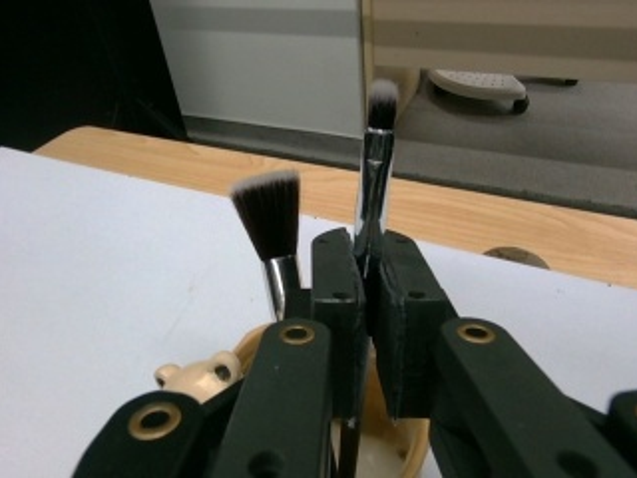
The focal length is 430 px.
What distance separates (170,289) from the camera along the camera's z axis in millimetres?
298

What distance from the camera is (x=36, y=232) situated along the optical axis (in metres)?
0.364

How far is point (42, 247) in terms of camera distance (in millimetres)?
346

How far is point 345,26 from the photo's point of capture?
4.234 ft

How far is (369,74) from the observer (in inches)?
53.74

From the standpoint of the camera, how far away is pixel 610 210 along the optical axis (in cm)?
123.7

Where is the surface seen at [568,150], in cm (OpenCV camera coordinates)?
(86.3, -30.6, 148.1)

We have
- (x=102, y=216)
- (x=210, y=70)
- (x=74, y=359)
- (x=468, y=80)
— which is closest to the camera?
(x=74, y=359)

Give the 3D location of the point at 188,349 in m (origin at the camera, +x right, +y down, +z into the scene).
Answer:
(-0.078, 0.066, 0.258)

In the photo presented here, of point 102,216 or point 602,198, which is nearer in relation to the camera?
point 102,216

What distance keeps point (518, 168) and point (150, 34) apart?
4.191ft

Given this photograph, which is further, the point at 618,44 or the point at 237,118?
the point at 237,118

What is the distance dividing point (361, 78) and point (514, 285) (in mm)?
1238

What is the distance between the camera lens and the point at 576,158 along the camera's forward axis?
1443 mm

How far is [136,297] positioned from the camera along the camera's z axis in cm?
29.5

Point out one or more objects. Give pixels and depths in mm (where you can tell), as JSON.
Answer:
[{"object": "wider flat-topped brush", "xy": [267, 214], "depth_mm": 153}, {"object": "thin silver-handled brush", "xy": [371, 170]}]

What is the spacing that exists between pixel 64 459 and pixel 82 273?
0.141 meters

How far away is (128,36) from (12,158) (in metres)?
1.048
